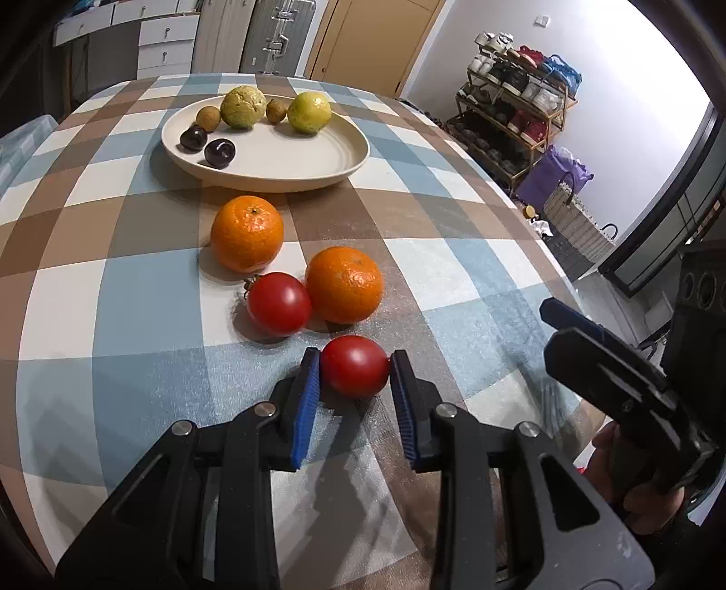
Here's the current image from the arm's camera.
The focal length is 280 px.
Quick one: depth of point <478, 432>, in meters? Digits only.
0.07
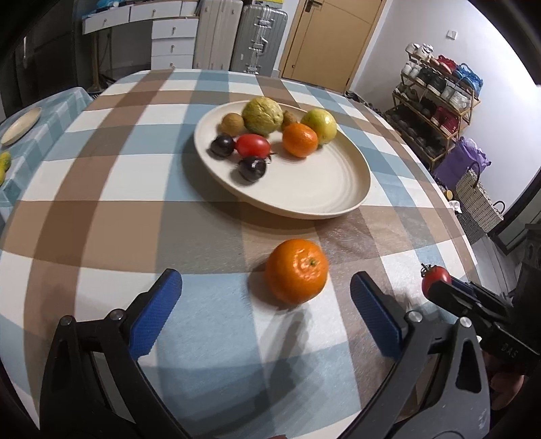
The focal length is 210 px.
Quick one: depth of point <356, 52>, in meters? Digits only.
2.30
